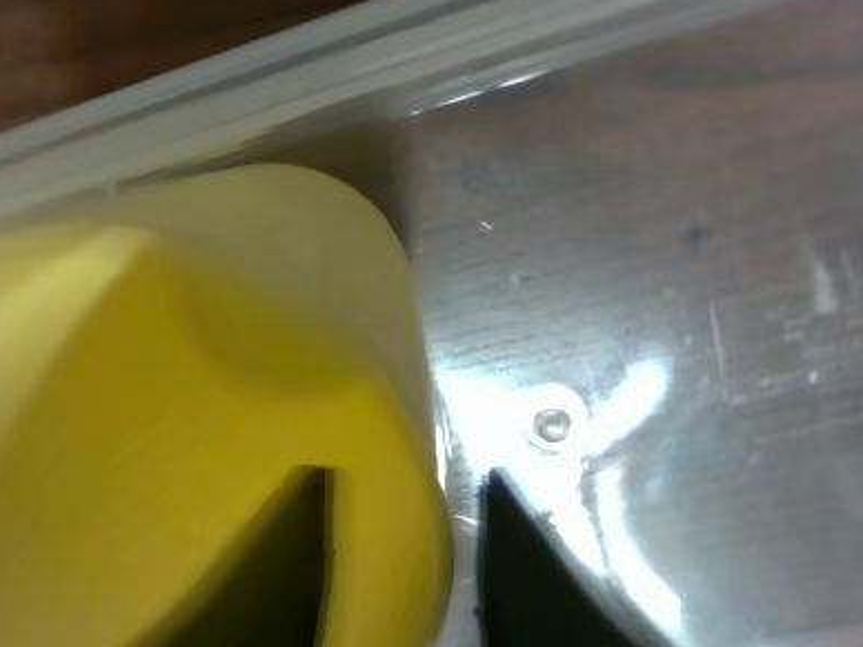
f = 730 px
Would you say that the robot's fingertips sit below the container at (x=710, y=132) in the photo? Yes
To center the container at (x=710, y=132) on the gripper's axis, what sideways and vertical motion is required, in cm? Right: 6.7 centimetres; up: 2.8 centimetres
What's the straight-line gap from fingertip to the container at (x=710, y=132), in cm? About 10.4 centimetres
